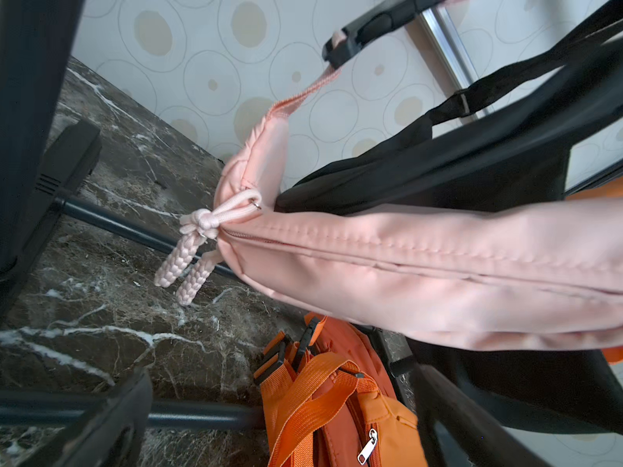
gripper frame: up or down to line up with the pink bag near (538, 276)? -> up
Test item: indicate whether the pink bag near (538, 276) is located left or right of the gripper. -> right
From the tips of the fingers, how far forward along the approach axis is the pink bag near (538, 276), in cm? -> 2.2 centimeters
